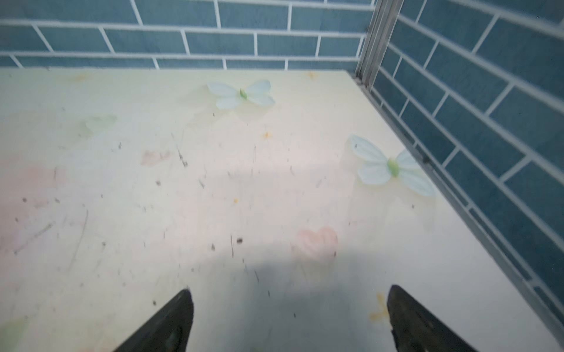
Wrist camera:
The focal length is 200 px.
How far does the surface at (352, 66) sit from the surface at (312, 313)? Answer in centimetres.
Approximately 47.5 centimetres.
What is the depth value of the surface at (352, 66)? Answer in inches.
Approximately 17.7 inches.
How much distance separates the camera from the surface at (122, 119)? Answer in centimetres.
Approximately 26.0 centimetres.
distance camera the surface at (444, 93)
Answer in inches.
Approximately 11.8 inches.
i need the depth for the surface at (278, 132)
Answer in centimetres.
Approximately 26.9 centimetres.
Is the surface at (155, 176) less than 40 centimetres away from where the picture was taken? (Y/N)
Y.
